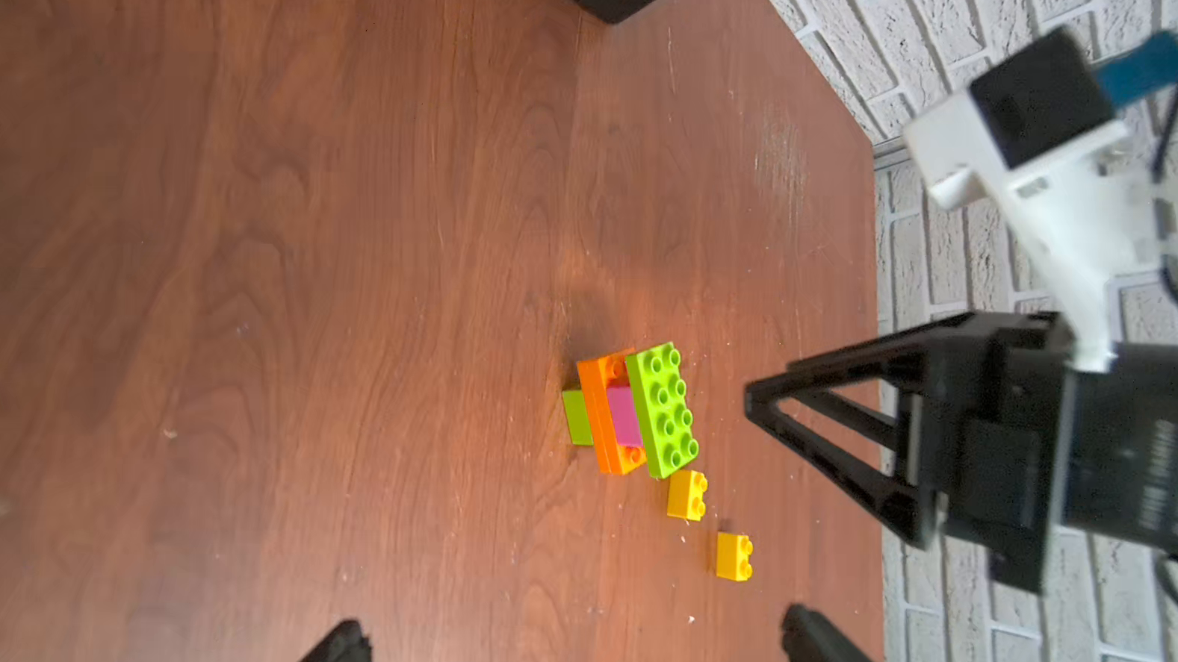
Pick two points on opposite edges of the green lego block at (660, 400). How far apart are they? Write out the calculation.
Physical span ≈ 6.6 cm
Endpoints: (650, 348), (675, 470)
Span in pixels = sqrt((675 - 650)^2 + (470 - 348)^2) = 125 px
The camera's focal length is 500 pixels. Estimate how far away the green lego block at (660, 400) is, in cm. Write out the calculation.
Depth = focal length * physical span / span in pixels = 500 * 6.6 / 125 = 26.4 cm
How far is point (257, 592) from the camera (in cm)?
20.1
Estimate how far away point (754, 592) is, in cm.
43.4
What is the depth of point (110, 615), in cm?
17.3
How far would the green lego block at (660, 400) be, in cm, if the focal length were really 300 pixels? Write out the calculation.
Depth = focal length * physical span / span in pixels = 300 * 6.6 / 125 = 15.8 cm
